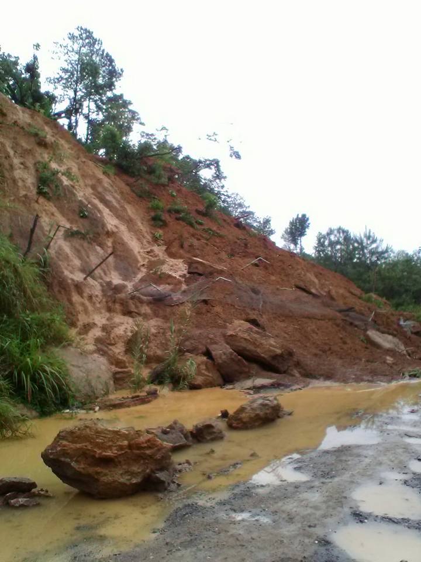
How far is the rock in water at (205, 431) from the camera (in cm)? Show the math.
Opposite edges: (190, 435), (222, 428)
True size ≈ 34.1 cm
Size in pixels = √((222 − 190)² + (435 − 428)²) = 33 px
Focal length ≈ 530 px
Distance from the camera = focal length × true size ÷ size in pixels = 530 × 34.1 ÷ 33 = 547.7 cm
